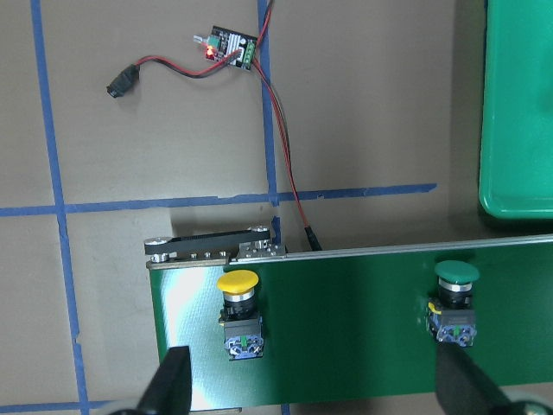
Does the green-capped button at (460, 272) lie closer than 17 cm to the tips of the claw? No
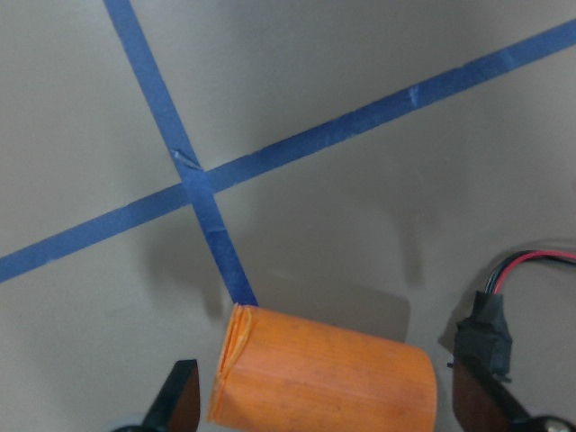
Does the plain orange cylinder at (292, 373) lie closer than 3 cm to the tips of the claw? Yes
